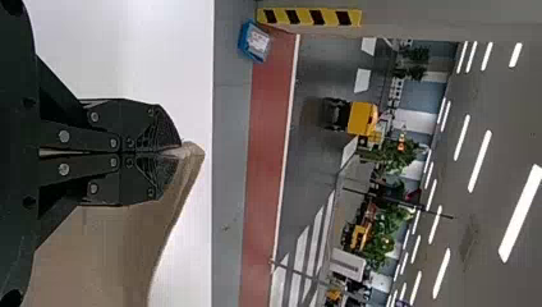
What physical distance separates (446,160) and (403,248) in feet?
14.916

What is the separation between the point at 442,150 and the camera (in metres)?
9.870

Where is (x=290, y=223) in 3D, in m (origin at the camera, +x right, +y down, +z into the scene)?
(0.293, 1.057, 4.134)

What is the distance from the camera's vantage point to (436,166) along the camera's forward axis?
406.08 inches

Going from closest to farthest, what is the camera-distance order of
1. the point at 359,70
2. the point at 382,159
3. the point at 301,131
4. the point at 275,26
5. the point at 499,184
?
the point at 275,26 < the point at 301,131 < the point at 499,184 < the point at 359,70 < the point at 382,159

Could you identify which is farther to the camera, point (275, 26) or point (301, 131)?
point (301, 131)

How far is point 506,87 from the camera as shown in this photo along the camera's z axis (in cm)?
491.2

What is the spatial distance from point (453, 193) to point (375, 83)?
13.197 ft

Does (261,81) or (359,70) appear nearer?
(261,81)

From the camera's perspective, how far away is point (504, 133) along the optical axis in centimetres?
453.0

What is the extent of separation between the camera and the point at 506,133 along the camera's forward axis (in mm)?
4406

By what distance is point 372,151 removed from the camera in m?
8.582

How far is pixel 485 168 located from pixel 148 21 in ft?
20.442

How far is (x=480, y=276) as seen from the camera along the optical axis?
4143 mm

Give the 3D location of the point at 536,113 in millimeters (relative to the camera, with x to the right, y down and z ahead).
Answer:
(3460, -511, 3581)

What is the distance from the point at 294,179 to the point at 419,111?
1092.9 cm

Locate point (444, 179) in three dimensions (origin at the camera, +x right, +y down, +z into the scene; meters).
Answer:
(5.358, 0.848, 8.507)

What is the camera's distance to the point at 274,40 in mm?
2525

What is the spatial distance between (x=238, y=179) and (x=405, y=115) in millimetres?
12232

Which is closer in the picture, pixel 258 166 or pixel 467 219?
pixel 258 166

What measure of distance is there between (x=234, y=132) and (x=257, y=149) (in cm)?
48.2

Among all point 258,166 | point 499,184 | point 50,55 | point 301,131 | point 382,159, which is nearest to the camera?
point 50,55

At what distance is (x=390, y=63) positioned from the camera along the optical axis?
11311mm
